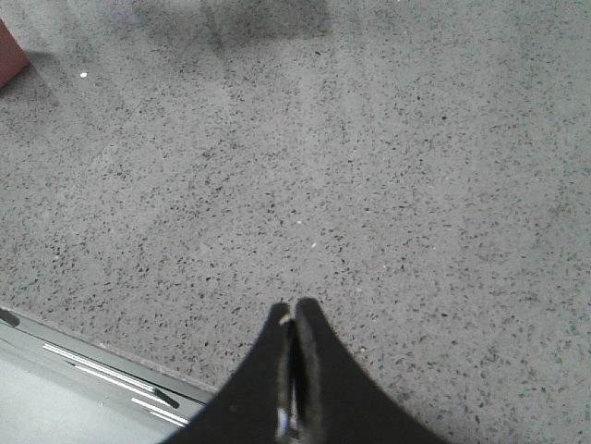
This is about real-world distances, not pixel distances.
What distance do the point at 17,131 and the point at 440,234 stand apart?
1.127 feet

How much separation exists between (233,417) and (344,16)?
40.2 cm

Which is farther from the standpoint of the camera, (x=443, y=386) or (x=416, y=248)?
(x=416, y=248)

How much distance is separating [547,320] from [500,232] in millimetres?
53

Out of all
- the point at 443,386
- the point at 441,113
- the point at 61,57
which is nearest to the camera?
the point at 443,386

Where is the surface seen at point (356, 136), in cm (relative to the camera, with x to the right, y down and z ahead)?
(4.5, -5.2, 31.7)

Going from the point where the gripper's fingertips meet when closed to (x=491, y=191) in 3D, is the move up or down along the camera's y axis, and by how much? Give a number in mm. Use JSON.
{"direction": "up", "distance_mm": 43}

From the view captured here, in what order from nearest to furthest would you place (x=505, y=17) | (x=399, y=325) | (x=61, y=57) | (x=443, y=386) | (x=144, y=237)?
(x=443, y=386) → (x=399, y=325) → (x=144, y=237) → (x=505, y=17) → (x=61, y=57)

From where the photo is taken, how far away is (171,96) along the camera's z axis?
0.377m

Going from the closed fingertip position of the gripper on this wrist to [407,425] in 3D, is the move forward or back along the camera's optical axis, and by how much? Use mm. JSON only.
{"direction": "back", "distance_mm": 53}

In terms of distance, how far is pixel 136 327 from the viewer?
0.254 m

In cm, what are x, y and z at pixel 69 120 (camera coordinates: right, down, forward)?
(-18.3, -7.4, 37.7)

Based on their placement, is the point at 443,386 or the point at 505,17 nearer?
the point at 443,386

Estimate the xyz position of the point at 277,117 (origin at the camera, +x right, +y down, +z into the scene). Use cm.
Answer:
(-1.1, -7.0, 34.2)

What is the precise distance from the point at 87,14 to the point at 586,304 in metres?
0.510

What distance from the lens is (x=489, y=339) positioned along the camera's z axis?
0.728 feet

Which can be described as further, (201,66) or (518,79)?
(201,66)

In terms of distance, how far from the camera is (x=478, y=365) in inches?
8.46

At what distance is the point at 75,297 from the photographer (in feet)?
0.895

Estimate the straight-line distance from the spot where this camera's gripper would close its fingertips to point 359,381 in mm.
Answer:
41

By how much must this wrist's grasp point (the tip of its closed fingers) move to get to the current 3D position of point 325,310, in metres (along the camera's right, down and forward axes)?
(0.015, 0.021, 0.127)

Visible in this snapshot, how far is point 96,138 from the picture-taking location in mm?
359

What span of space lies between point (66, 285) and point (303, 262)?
146 millimetres

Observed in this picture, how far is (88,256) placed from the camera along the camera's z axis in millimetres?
290

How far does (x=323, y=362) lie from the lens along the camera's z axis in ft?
0.272

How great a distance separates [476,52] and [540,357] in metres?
0.236

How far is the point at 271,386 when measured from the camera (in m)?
0.076
